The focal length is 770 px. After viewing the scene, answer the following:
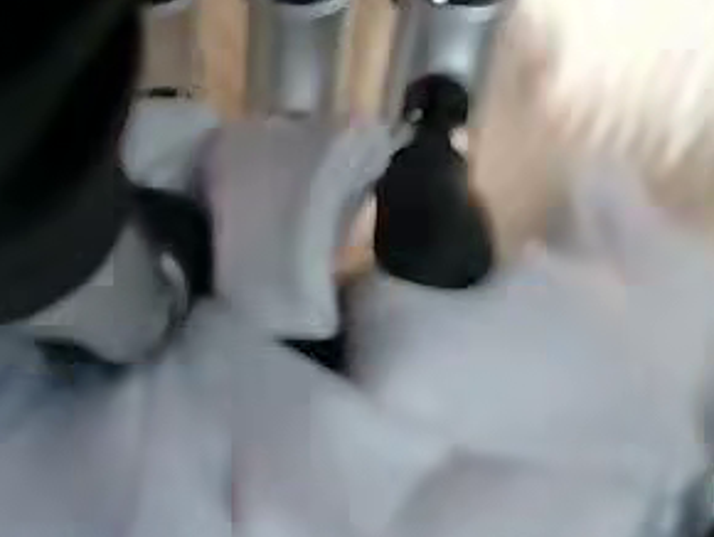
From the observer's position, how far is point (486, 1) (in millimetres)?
120

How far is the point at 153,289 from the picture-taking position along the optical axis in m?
0.095

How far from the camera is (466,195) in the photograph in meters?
0.122

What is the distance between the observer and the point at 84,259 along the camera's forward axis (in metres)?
0.084

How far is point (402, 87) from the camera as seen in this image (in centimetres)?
12.6

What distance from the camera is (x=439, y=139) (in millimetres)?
123

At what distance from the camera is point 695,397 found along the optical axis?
0.142m

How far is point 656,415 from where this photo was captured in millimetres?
126

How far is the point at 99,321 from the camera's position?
8.7cm
